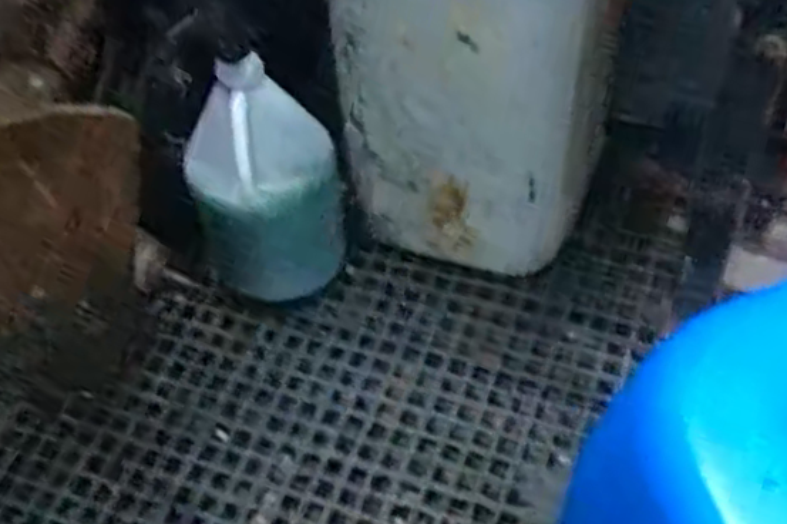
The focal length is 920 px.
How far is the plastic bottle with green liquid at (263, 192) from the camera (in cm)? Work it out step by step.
Opposite edges: (221, 58), (296, 302)
Real size: about 26.1 cm
Size in pixels = sqrt((296 - 221)^2 + (302 - 58)^2) = 255 px
Distance from the camera = focal length * real size / size in pixels = 920 * 26.1 / 255 = 94.2 cm
